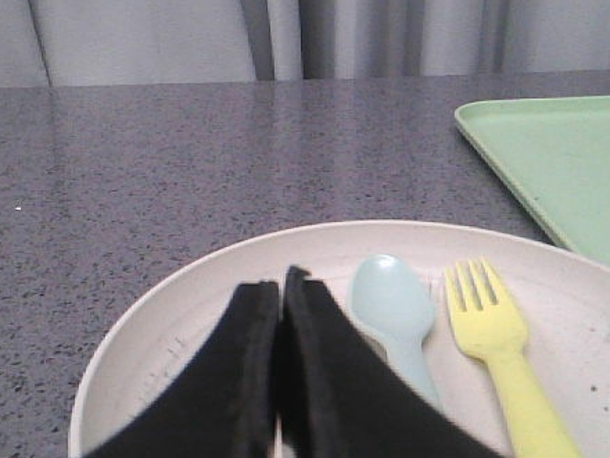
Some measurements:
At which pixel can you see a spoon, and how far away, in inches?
(x=394, y=303), 10.5 inches
